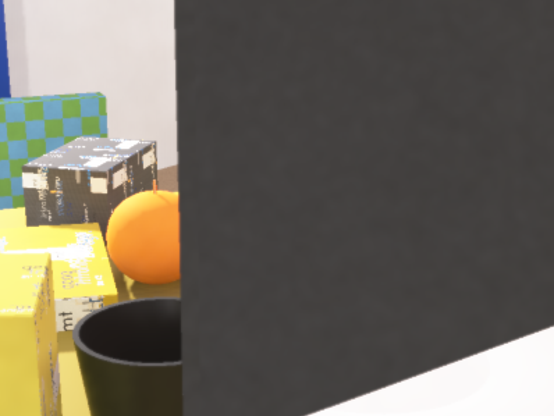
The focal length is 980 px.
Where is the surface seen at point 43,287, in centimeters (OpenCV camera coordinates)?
(-9.9, 3.3, 41.0)

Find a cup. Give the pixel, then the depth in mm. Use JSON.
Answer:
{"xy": [142, 405], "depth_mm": 432}

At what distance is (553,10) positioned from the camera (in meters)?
0.279

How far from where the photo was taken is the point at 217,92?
0.707 ft

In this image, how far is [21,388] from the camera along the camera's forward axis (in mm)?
381

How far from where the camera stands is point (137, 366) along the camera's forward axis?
424mm

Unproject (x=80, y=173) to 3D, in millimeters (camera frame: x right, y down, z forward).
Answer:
(-166, -29, 821)

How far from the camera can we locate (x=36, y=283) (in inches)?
15.99

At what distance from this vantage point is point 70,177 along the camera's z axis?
0.825 meters

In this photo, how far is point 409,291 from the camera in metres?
0.270

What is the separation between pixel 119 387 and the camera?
1.415 ft
